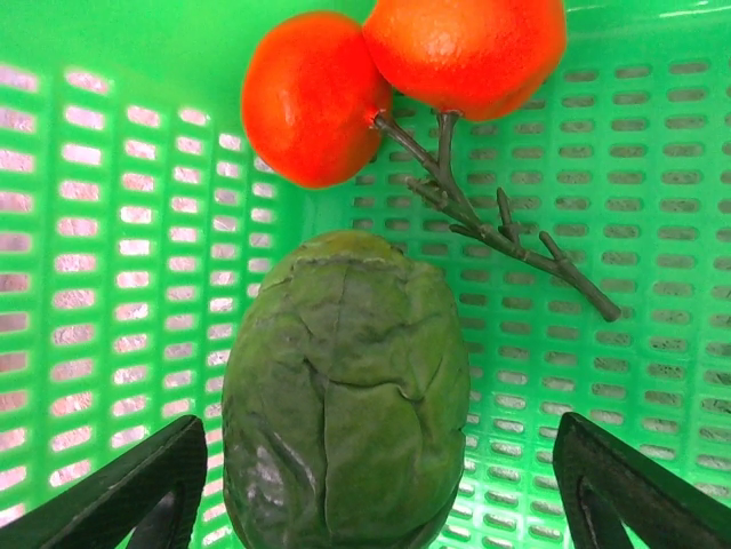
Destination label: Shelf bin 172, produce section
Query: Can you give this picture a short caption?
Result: Produce in a green plastic basket
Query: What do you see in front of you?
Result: I see a round, dark green leafy vegetable and two orange-red fruits on a dark stem in a green plastic basket with slots, with two dark gripper fingers at the lower edges.
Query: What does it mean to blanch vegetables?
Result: Boil them briefly, then cool in ice water.
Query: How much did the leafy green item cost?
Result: I can't tell its price from a photo.
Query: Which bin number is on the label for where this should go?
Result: Bin 172
Query: Tell me the sideways distance I'd have to cover to line up with the dark green vegetable at [343, 400]. Roughly is fine. Write numbers in words.
Result: Left: seven millimetres
